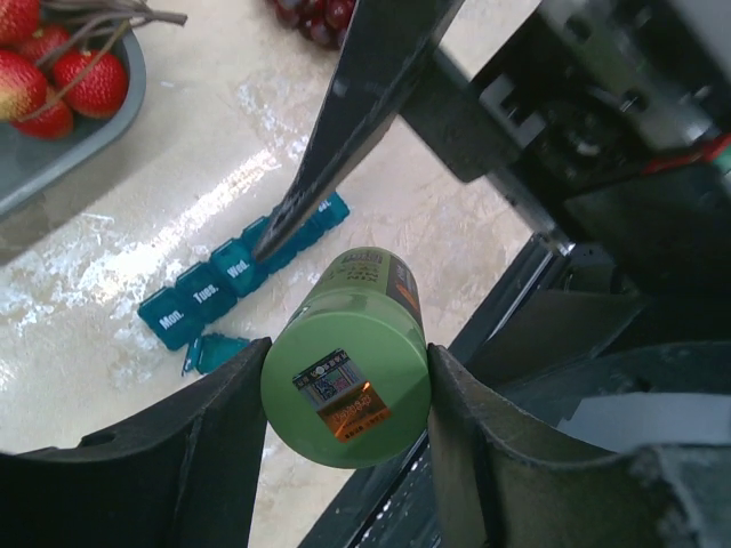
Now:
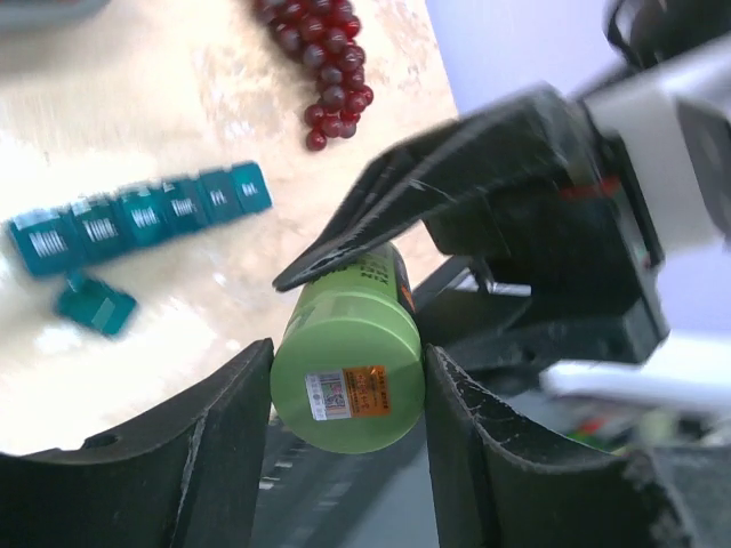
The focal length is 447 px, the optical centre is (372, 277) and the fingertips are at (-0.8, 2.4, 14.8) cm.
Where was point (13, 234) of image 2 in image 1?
[142, 320]
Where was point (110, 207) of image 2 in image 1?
[205, 268]
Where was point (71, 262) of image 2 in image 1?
[191, 326]
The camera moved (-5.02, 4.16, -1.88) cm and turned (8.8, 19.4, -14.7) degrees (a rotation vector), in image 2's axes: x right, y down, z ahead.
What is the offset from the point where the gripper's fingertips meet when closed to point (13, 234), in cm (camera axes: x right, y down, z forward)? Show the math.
Match in image 1: (142, 320)
Lens distortion: small
Without the rotation = (142, 320) rotated by (-8.8, -19.4, 14.7) degrees = (-123, 311)
Shift in x = -123 - 13 = -136 px
Pixels from centre = -123 - 372 = -495 px
Depth = (focal length * move right - pixels from centre * move ahead) / shift = (447 * (-5.02) - (-495) * (-1.88)) / (-136) = (-2243.94 - 930.6) / (-136) = -3174.54 / (-136) = 23.3 cm
Right of the camera ≈ -19.1 cm
Down from the camera ≈ -2.3 cm
From the fingertips = (right, down, depth) - fingertips = (-19.1, -2.3, 23.3) - (-0.8, 2.4, 14.8) = (-18.3, -4.7, 8.5) cm
Is that point where the fingertips would close? no
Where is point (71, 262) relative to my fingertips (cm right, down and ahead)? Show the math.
Match in image 1: (191, 326)
Lens distortion: small
Without the rotation = (191, 326) rotated by (-8.8, -19.4, 14.7) degrees = (-49, 334)
Shift in x = -49 - 71 = -120 px
Pixels from centre = -49 - 372 = -421 px
Depth = (focal length * move right - pixels from centre * move ahead) / shift = (447 * (-5.02) - (-421) * (-1.88)) / (-120) = (-2243.94 - 791.48) / (-120) = -3035.42 / (-120) = 25.3 cm
Right of the camera ≈ -17.3 cm
Down from the camera ≈ -0.9 cm
From the fingertips = (right, down, depth) - fingertips = (-17.3, -0.9, 25.3) - (-0.8, 2.4, 14.8) = (-16.5, -3.3, 10.5) cm
Is that point where the fingertips would close? no
